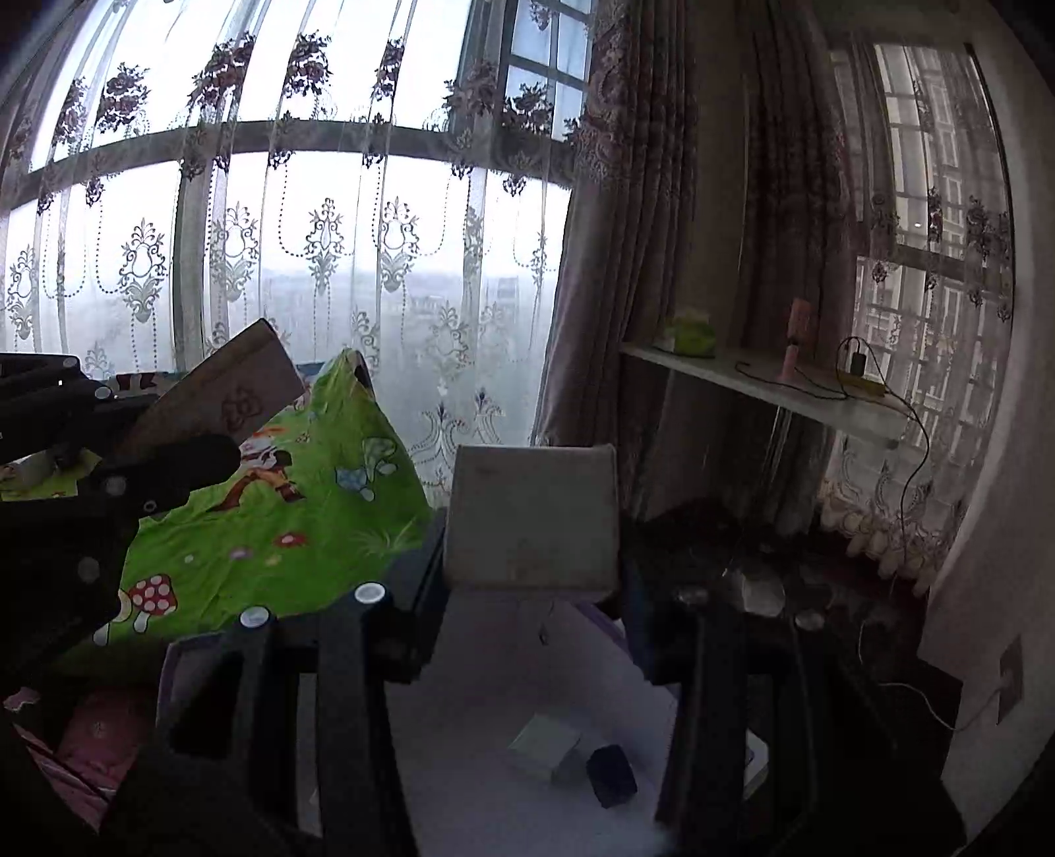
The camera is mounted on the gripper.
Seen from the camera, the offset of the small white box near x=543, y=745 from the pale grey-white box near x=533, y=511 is 0.009 meters to the right, 0.245 meters down and 0.146 meters forward.
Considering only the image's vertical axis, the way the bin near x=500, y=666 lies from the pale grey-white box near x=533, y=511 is down.
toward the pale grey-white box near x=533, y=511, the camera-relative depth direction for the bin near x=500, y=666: closer
